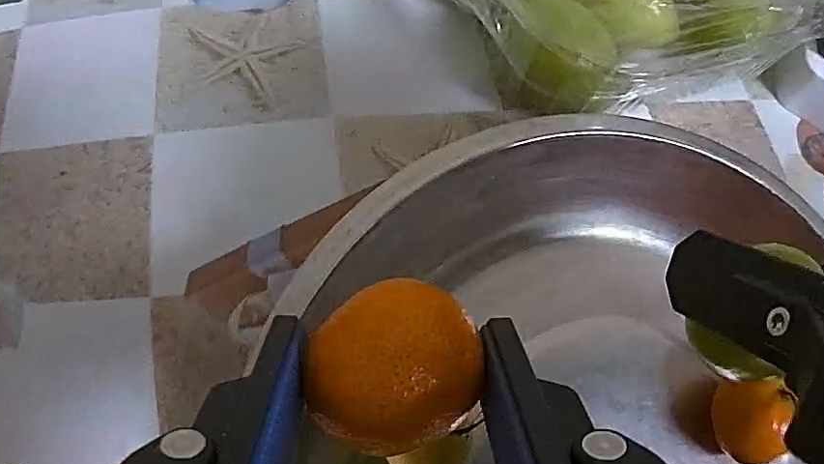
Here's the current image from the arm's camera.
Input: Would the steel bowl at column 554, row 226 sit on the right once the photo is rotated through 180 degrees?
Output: no
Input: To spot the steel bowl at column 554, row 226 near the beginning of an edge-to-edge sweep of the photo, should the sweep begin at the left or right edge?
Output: right
